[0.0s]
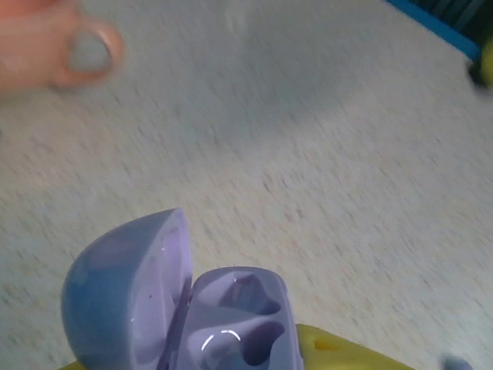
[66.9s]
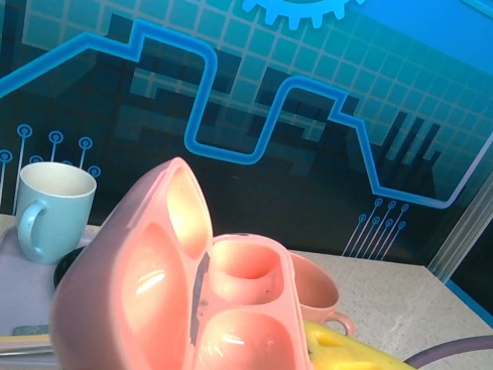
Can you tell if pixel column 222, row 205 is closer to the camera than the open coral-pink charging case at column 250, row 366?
no
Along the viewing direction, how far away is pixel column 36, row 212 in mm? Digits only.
397
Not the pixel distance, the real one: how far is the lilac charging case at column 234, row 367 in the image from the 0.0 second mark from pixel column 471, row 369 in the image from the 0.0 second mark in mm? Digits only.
246
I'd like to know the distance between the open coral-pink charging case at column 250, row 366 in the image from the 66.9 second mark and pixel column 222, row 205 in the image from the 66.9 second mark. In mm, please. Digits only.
584
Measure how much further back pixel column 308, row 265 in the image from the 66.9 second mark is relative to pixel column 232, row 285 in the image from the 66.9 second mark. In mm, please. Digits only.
462
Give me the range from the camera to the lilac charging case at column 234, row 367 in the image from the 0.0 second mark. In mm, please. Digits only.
63
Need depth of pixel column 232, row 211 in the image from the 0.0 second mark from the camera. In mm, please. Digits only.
274
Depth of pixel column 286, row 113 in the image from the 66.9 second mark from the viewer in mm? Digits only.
611
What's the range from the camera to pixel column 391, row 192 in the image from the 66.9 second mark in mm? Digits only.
766
